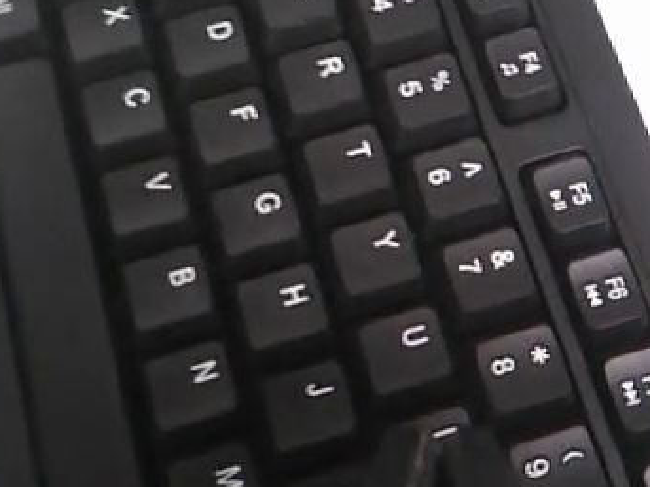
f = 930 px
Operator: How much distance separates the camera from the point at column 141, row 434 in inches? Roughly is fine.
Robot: 7 inches
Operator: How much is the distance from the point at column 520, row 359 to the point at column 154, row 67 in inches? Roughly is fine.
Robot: 4 inches
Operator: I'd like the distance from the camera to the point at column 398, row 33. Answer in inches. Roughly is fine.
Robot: 7 inches
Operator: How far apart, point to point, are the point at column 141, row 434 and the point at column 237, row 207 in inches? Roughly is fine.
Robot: 2 inches
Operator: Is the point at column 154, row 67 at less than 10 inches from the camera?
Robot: yes
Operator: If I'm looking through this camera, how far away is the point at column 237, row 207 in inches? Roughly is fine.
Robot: 7 inches
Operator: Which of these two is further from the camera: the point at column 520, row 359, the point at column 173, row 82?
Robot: the point at column 173, row 82
